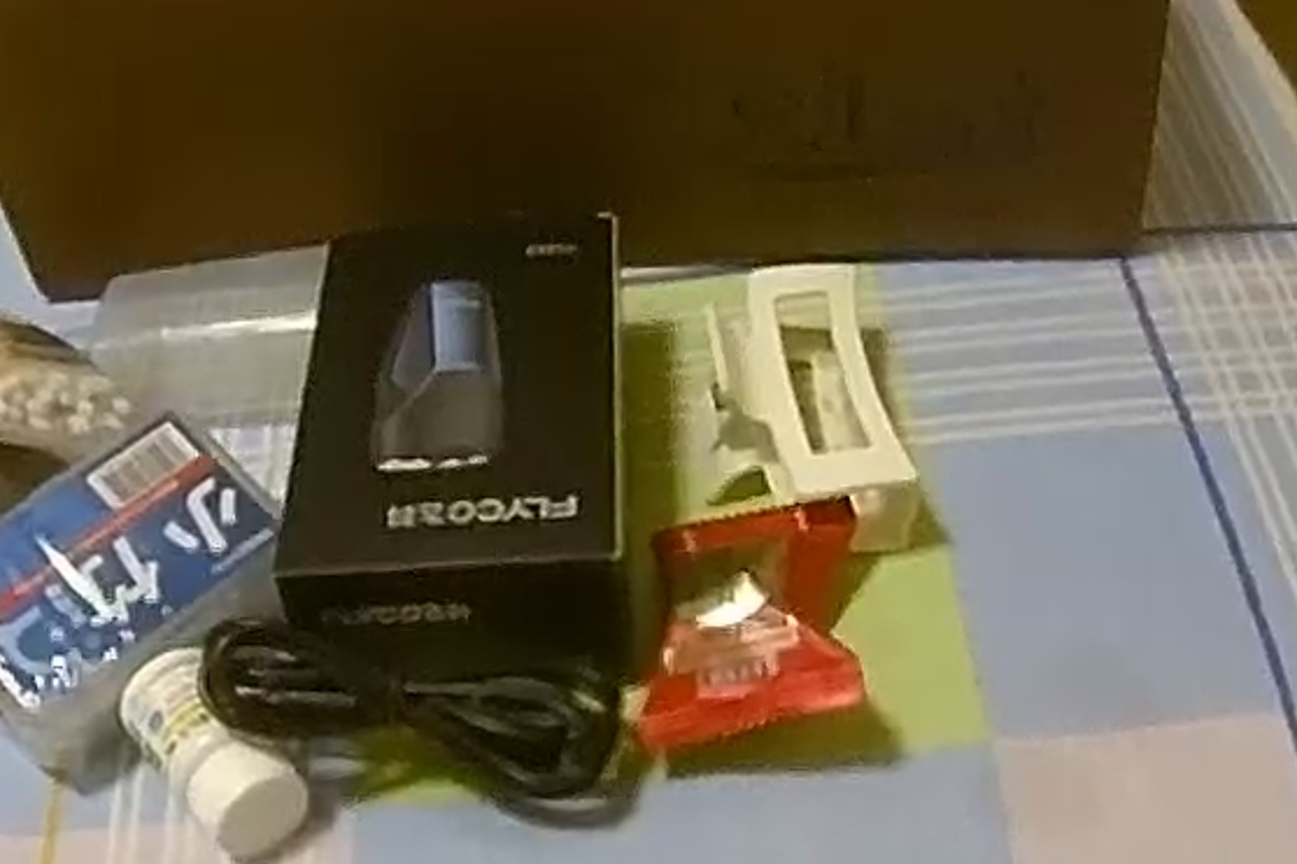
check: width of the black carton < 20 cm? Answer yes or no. yes
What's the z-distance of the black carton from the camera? around 41.8 cm
